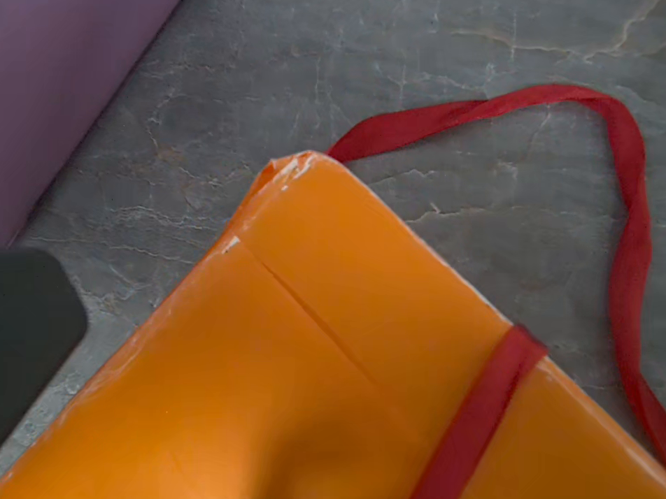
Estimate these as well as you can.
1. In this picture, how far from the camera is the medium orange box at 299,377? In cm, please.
The medium orange box at 299,377 sits about 11.4 centimetres away.
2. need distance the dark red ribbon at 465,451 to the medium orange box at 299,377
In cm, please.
roughly 4.1 centimetres
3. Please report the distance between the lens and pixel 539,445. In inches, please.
I'd say 4.1 inches.
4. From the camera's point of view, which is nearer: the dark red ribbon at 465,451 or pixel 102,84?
The dark red ribbon at 465,451 is closer to the camera.
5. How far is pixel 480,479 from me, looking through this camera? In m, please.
Depth: 0.103 metres.
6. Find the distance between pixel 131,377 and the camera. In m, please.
0.118 metres, roughly.
